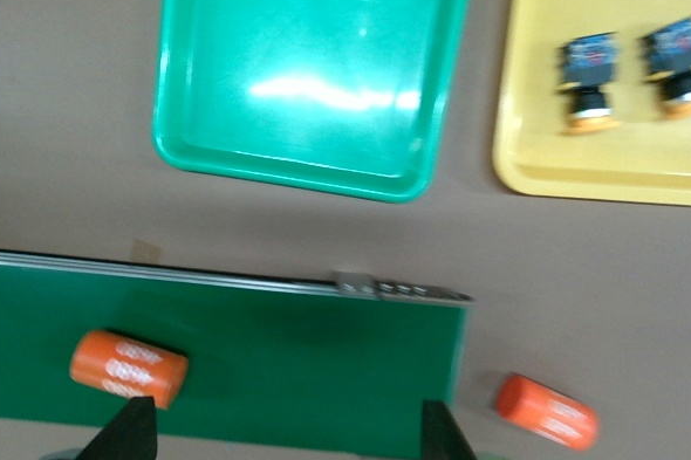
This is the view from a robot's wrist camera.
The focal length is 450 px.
Estimate how far the orange cylinder seen at (x=110, y=362) sits to the left or right of the gripper tips.
A. right by 0.163 metres B. left by 0.163 metres
=> B
How do I reposition the tool tip sideways and up or down so it's aimed at the yellow tray seen at (x=641, y=162)?
A. right by 0.308 metres; down by 0.108 metres B. left by 0.308 metres; up by 0.108 metres C. right by 0.308 metres; up by 0.108 metres D. left by 0.308 metres; down by 0.108 metres
=> C
To aim straight at the green tray seen at (x=305, y=74), how far up or down in the end effector's frame should the gripper travel?
A. up by 0.186 metres B. down by 0.186 metres
=> A
Determine if the end effector, advanced 0.2 metres along its pointing direction, would still be short of the green tray seen at (x=305, y=74).
A. Yes B. No
=> A
What distance along the pointing axis separates the jaws from the orange cylinder seen at (x=110, y=362)?
A. 0.205 metres B. 0.670 metres C. 1.211 metres D. 0.370 metres
=> A
